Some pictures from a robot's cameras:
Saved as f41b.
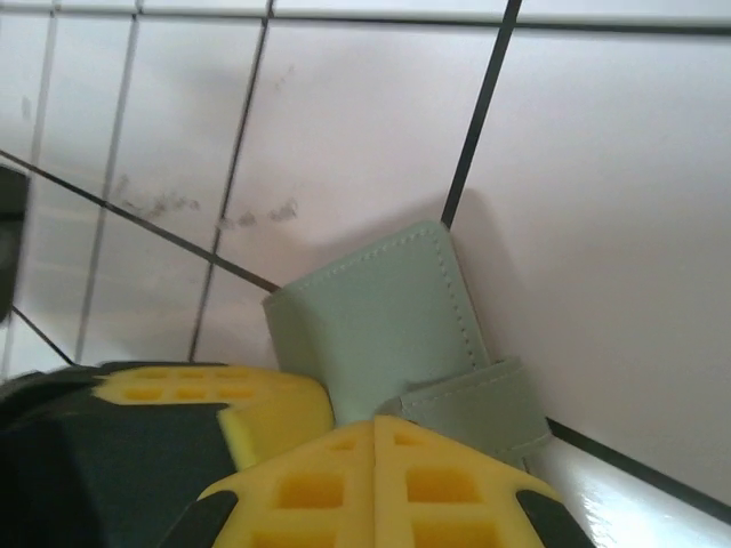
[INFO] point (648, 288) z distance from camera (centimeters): 11
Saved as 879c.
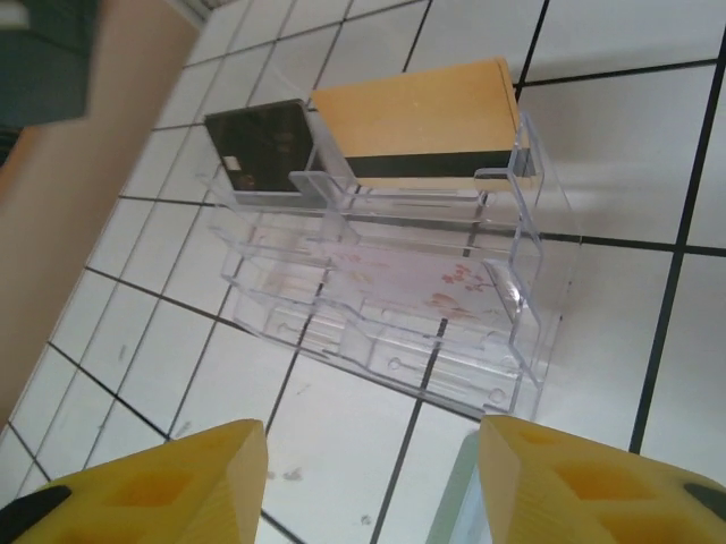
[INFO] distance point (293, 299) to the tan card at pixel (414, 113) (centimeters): 19
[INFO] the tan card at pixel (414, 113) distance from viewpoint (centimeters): 17
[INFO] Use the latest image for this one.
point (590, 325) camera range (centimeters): 21
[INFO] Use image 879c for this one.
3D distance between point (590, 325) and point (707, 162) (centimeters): 9
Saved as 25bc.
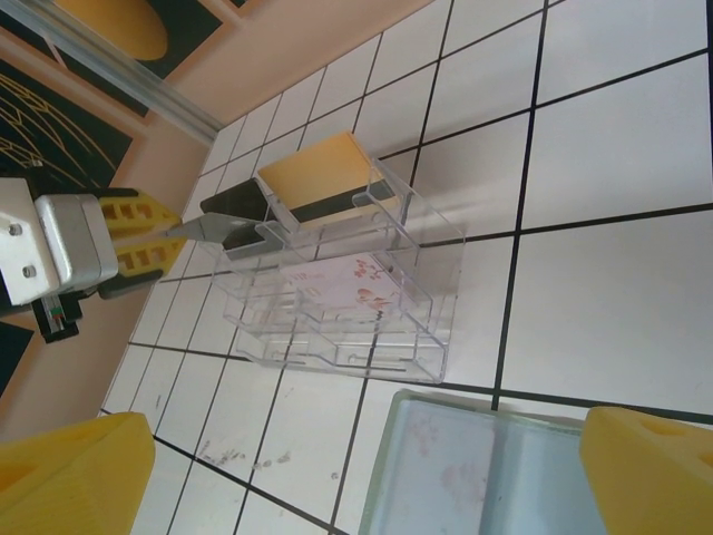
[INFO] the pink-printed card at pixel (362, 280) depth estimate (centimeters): 27
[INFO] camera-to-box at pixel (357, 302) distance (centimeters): 30
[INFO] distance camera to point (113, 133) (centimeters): 73
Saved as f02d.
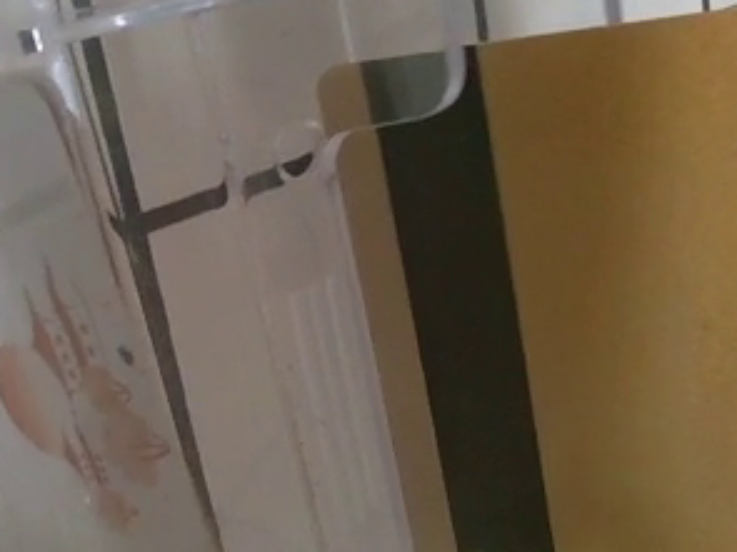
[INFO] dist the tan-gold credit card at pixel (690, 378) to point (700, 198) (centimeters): 2
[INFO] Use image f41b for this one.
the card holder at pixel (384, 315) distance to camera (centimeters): 13
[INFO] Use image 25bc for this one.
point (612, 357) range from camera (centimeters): 21
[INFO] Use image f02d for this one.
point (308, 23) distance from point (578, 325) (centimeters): 4
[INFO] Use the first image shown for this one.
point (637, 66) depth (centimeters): 11
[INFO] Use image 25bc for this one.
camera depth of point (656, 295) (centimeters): 21
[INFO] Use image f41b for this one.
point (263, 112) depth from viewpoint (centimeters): 18
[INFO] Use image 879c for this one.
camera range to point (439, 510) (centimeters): 21
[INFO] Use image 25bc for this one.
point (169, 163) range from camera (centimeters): 79
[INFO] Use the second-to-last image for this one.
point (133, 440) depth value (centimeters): 9
